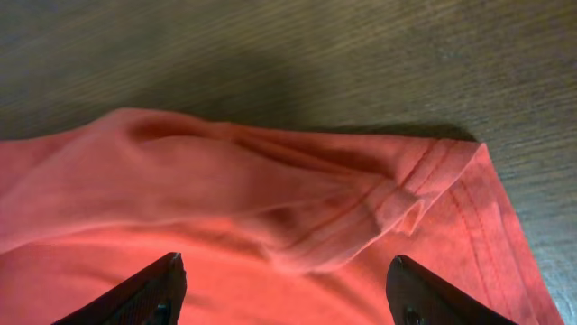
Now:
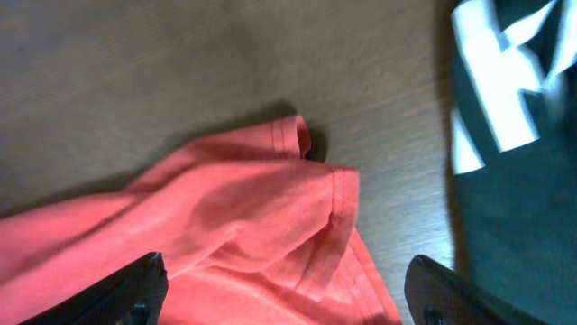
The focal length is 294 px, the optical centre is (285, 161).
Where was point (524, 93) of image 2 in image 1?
out of view
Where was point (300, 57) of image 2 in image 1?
[509, 80]
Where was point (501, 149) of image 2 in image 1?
out of view
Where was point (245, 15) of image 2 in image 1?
[430, 17]
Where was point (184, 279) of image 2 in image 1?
out of view
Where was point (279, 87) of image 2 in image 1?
[468, 120]
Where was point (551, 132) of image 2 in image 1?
out of view
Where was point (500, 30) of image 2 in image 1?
out of view
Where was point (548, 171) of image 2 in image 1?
out of view
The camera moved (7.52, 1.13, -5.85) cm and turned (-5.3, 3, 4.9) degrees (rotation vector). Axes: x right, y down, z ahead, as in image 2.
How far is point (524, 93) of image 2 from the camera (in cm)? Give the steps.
In image 1: out of view, so can't triangulate
Depth ≈ 15.4 cm
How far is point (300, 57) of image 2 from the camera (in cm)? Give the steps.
In image 1: (509, 80)
Lens distortion: small
With the camera's turn undone = (509, 80) rotated by (5.3, -3, -4.9) degrees = (484, 35)
Disparity in x = 484 − 300 = 184 px
Pixels from centre = 484 − 285 = 199 px
Depth = (focal length × move right − pixels from centre × move ahead) / disparity = (294 × 7.52 − 199 × (-5.85)) / 184 = (2210.88 − (-1164.15)) / 184 = 3375.03 / 184 = 18.3 cm
